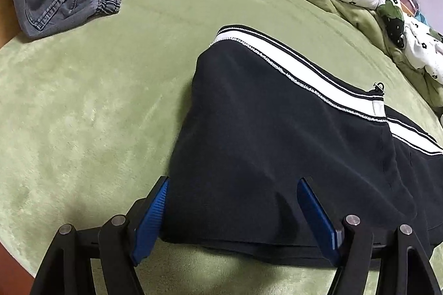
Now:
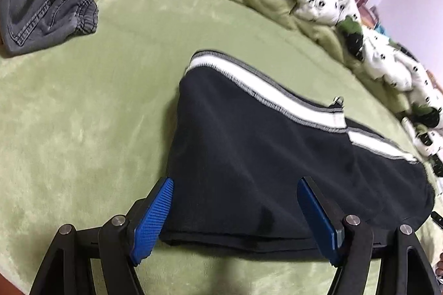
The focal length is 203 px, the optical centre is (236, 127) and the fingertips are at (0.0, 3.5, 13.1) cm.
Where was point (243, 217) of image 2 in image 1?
[256, 214]
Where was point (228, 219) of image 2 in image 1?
[238, 216]
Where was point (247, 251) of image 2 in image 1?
[259, 252]
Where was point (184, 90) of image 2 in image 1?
[202, 68]
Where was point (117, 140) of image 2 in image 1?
[129, 121]
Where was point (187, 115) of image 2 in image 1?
[201, 95]
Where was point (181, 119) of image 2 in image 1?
[194, 100]
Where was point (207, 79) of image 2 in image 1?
[231, 55]
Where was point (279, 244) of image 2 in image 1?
[297, 249]
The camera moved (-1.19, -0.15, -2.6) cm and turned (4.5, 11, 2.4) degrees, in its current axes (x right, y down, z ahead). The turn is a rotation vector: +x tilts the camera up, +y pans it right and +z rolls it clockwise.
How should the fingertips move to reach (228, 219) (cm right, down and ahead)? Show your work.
In image 1: (238, 216)
Lens distortion: small
Without the rotation = (238, 216) rotated by (-4.5, -11, -2.4) degrees = (202, 238)
Disparity in x = 202 - 228 = -26 px
Pixels from centre = 202 - 236 = -34 px
Depth = (focal length * move right - pixels from centre * move ahead) / disparity = (203 * (-1.19) - (-34) * (-2.6)) / (-26) = (-241.57 - 88.4) / (-26) = -329.97 / (-26) = 12.7 cm
Right of the camera ~ -0.5 cm
Down from the camera ~ 6.2 cm
From the fingertips = (right, down, depth) - fingertips = (-0.5, 6.2, 12.7) - (0.0, 3.5, 13.1) = (-0.5, 2.7, -0.4) cm
Is that point where the fingertips would close? no
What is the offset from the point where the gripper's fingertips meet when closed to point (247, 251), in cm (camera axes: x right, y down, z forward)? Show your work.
In image 1: (259, 252)
Lens distortion: significant, but it mostly cancels in the depth
Without the rotation = (259, 252) rotated by (-4.5, -11, -2.4) degrees = (226, 274)
Disparity in y = 274 - 251 = 23 px
Pixels from centre = 274 - 127 = 147 px
Depth = (focal length * move down - pixels from centre * move ahead) / disparity = (203 * (-0.15) - 147 * (-2.6)) / 23 = (-30.45 - (-382.2)) / 23 = 351.75 / 23 = 15.3 cm
Right of the camera ~ 1.0 cm
Down from the camera ~ 10.8 cm
From the fingertips = (right, down, depth) - fingertips = (1.0, 10.8, 15.3) - (0.0, 3.5, 13.1) = (1.0, 7.3, 2.2) cm
Is that point where the fingertips would close? no
